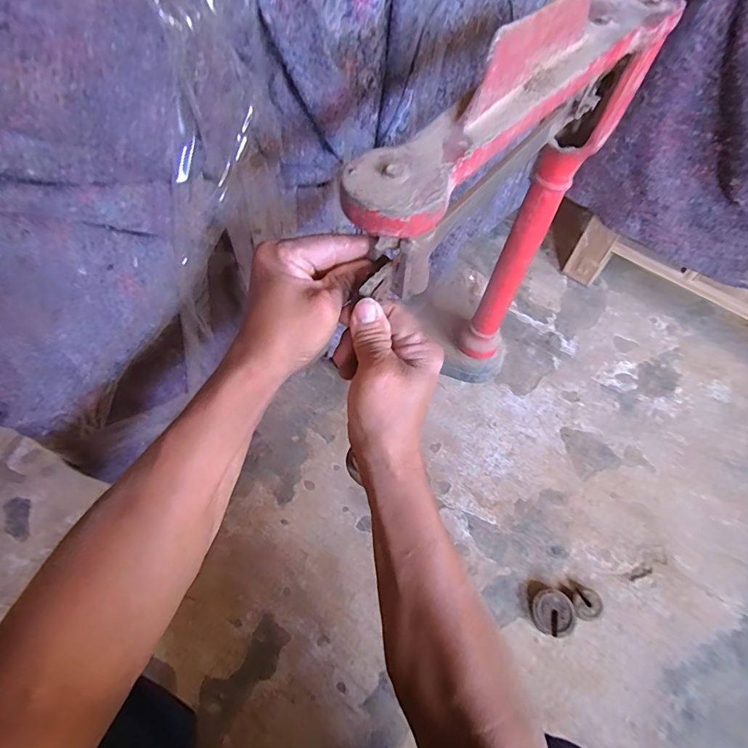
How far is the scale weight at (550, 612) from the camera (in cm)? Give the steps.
Edge pixels: (552, 587), (553, 637)
True size ≈ 8.1 cm
Size in pixels = √((553 − 552)² + (637 − 587)²) = 50 px
Focal length ≈ 410 px
Depth = focal length × true size / size in pixels = 410 × 8.1 / 50 = 66.4 cm
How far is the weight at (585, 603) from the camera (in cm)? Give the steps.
Edge pixels: (585, 586), (585, 620)
True size ≈ 5.7 cm
Size in pixels = 620 − 586 = 34 px
Depth = focal length × true size / size in pixels = 410 × 5.7 / 34 = 68.7 cm
